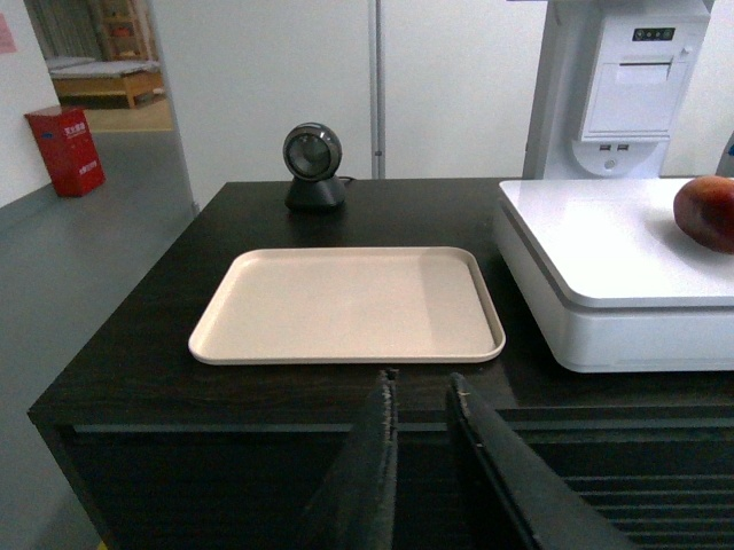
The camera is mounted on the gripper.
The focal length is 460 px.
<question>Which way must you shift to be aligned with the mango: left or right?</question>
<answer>Right</answer>
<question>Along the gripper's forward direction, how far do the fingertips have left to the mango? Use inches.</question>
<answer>11.8 inches</answer>
